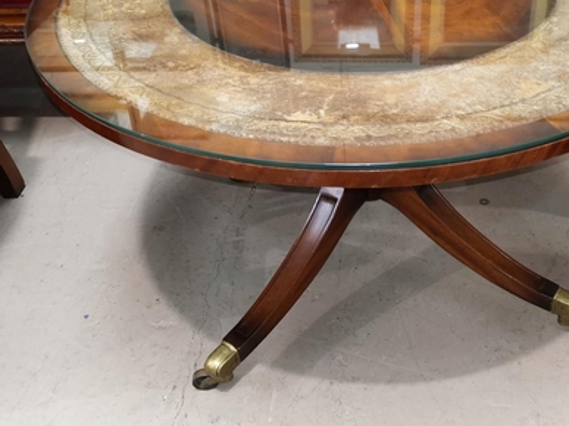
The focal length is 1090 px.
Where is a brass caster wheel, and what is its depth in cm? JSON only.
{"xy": [216, 367], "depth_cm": 147.8}
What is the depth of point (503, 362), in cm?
154.1
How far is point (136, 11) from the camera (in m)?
1.480
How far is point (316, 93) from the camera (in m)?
1.296
